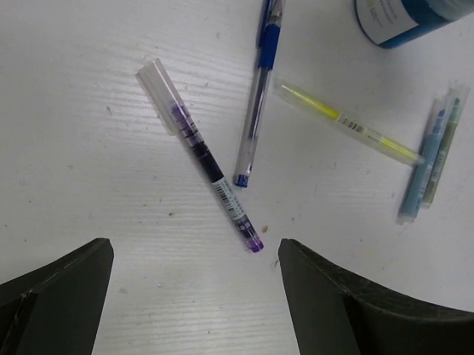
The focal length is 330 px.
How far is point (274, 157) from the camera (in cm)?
23.9
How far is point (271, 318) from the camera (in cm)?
24.6
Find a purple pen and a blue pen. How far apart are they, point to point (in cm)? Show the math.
Purple pen: at (152, 76), depth ~ 20.4 cm
Blue pen: at (442, 110), depth ~ 30.1 cm
Gap across the image ~ 24.9 cm
Depth gap = 30.1 - 20.4 = 9.7 cm
Straight-line distance = sqrt(gap across the image**2 + depth gap**2) = sqrt(24.9**2 + 9.7**2) = 26.7 cm
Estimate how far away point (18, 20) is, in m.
0.177
